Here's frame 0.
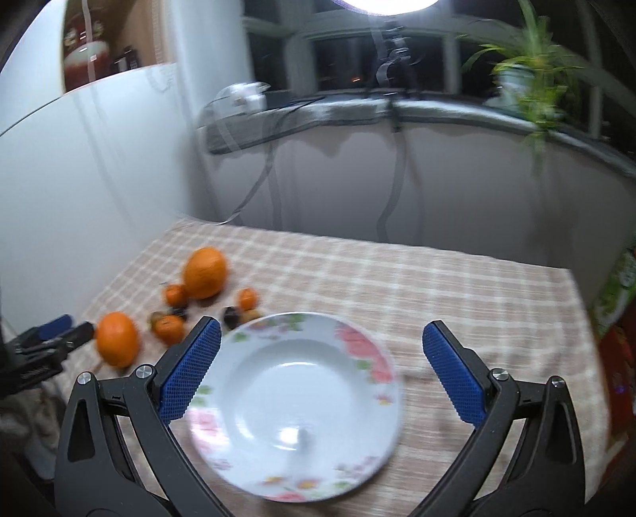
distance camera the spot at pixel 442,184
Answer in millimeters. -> about 407 mm
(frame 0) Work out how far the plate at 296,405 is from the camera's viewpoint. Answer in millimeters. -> about 187 mm
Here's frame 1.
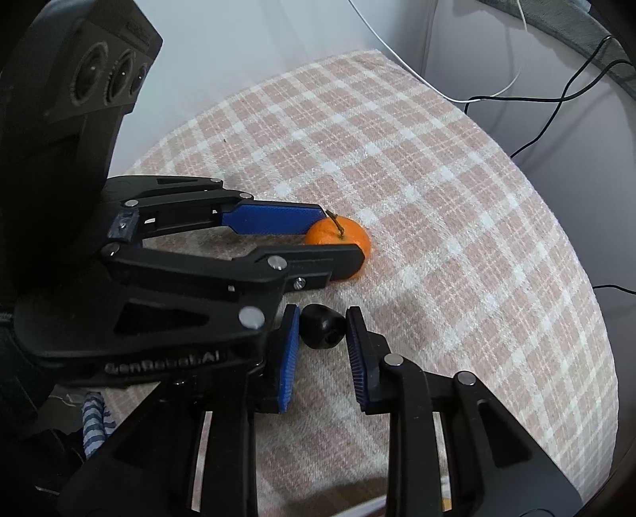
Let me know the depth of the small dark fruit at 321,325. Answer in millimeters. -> about 114 mm
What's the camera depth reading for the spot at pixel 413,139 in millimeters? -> about 180 mm
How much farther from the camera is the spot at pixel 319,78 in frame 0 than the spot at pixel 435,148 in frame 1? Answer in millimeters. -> 846 mm
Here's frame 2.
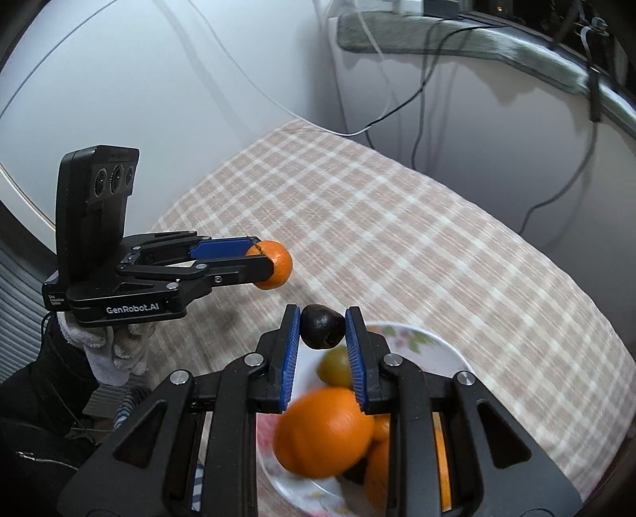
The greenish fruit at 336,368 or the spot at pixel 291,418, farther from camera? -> the greenish fruit at 336,368
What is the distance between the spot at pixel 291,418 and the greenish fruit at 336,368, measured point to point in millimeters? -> about 48 mm
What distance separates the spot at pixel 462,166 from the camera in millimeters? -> about 379 mm
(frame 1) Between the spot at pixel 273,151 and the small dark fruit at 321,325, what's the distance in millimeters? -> about 145 mm
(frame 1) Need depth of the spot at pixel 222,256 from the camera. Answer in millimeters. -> about 161 mm
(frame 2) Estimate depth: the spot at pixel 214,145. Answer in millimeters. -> about 384 mm
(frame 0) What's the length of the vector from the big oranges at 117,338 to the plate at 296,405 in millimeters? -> about 225 mm
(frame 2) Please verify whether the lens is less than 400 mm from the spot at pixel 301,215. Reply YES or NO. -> YES
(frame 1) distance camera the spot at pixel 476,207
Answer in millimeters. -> about 154 mm
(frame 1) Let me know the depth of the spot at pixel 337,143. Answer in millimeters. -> about 185 mm
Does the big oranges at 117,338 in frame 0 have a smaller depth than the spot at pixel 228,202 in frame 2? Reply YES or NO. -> YES
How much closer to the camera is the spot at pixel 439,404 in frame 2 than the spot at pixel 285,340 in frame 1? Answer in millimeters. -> 29 mm
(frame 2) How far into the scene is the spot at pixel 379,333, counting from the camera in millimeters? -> about 182 mm
